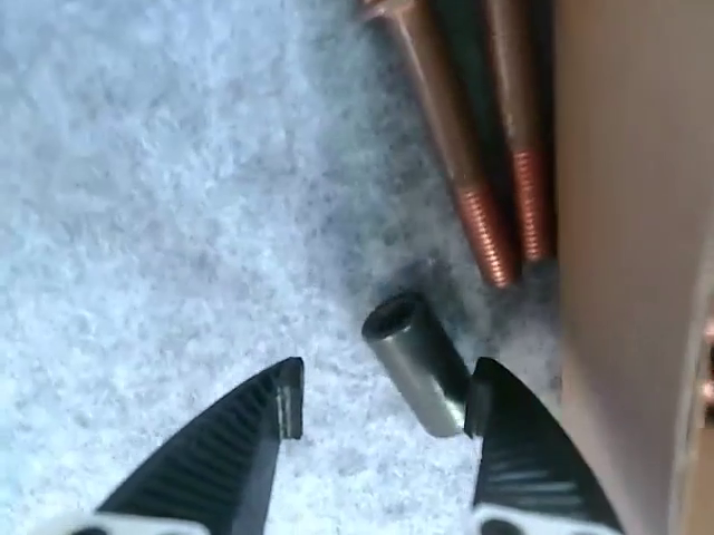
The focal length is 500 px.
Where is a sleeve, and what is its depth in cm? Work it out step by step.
Position in the image: (415, 361)
Edge pixels: (396, 385), (453, 346)
Span in the image = √((453 − 396)² + (385 − 346)²) = 69 px
Real span ≈ 1.7 cm
Distance from the camera = focal length × real span ÷ span in the image = 500 × 1.7 ÷ 69 = 12.3 cm
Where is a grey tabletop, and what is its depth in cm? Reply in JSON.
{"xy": [134, 223], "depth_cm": 12.5}
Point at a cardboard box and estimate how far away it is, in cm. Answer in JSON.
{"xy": [625, 223], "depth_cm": 7.2}
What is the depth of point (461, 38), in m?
0.102
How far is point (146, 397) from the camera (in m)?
0.150
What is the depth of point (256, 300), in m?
0.133
